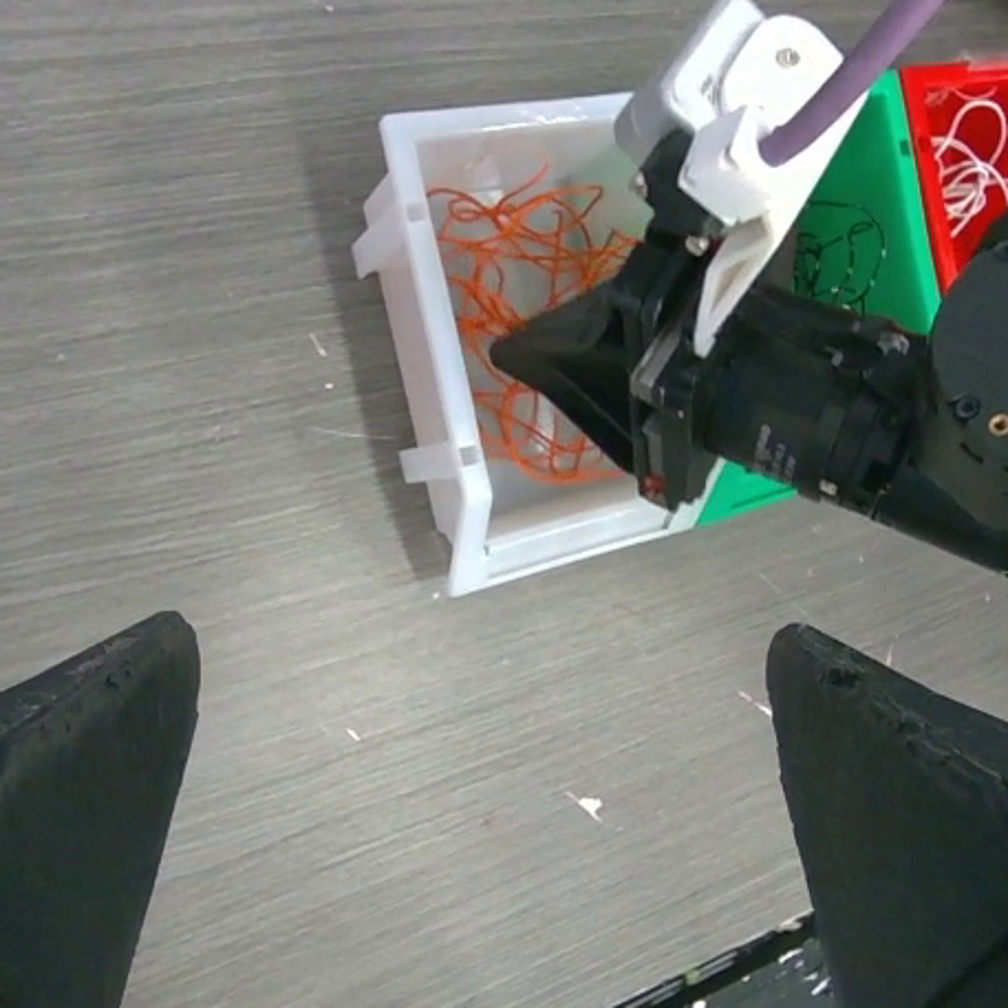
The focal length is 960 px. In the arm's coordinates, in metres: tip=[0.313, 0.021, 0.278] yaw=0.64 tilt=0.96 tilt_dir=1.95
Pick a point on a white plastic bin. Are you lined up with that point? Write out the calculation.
White plastic bin: pixel (523, 523)
Spot straight below the gripper: (266, 585)
Gap right in the picture: about 0.101 m
Gap up in the picture: about 0.025 m
Picture right, in the arm's axes = (cos(yaw), sin(yaw)) = (cos(0.64), sin(0.64)) = (0.802, 0.597)
Picture up, in the arm's axes = (-sin(yaw), cos(yaw)) = (-0.597, 0.802)
Move = gap right * picture right + gap up * picture up = 0.101 * (0.802, 0.597) + 0.025 * (-0.597, 0.802) = (0.066, 0.080) m
Goal = tip + move = (0.313, 0.021) + (0.066, 0.080) = (0.379, 0.101) m
Distance to move = sqrt(0.066^2 + 0.080^2) = 0.104 m
Lined up (within 0.02 m)? 0.104 >= 0.02, so no
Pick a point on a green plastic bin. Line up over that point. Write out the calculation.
Green plastic bin: pixel (867, 263)
Spot straight below the gripper: (266, 585)
Gap right in the picture: about 0.260 m
Gap up in the picture: about 0.145 m
Picture right, in the arm's axes = (cos(yaw), sin(yaw)) = (cos(0.64), sin(0.64)) = (0.802, 0.597)
Picture up, in the arm's axes = (-sin(yaw), cos(yaw)) = (-0.597, 0.802)
Move = gap right * picture right + gap up * picture up = 0.260 * (0.802, 0.597) + 0.145 * (-0.597, 0.802) = (0.122, 0.272) m
Goal = tip + move = (0.313, 0.021) + (0.122, 0.272) = (0.435, 0.293) m
Distance to move = sqrt(0.122^2 + 0.272^2) = 0.298 m
Lined up to begin with (within 0.02 m)? 0.298 >= 0.02, so no
